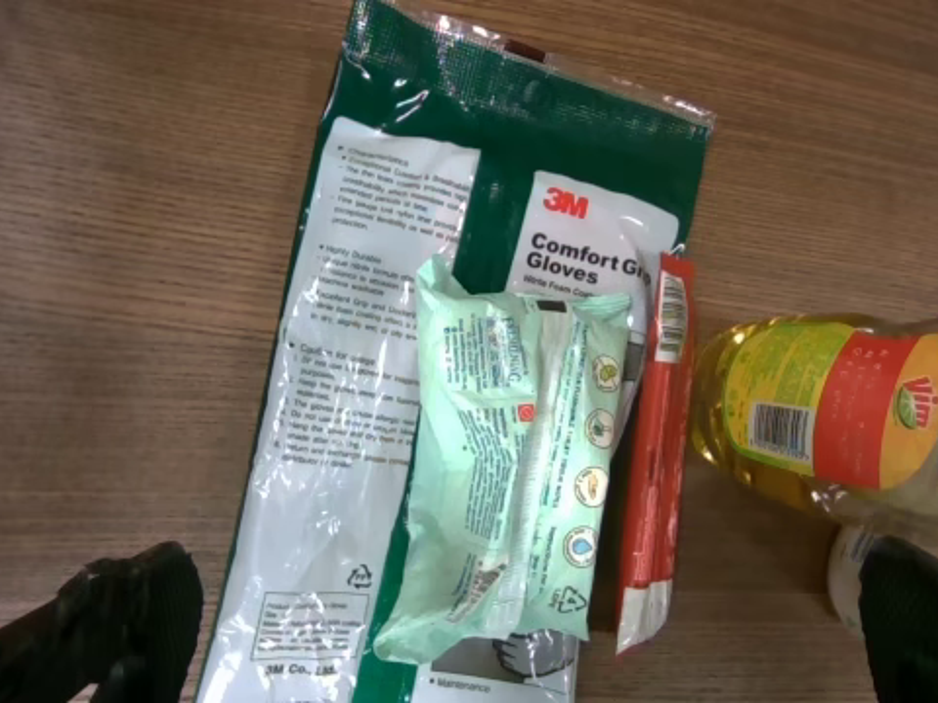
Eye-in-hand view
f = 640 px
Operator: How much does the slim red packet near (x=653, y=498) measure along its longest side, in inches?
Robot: 5.6 in
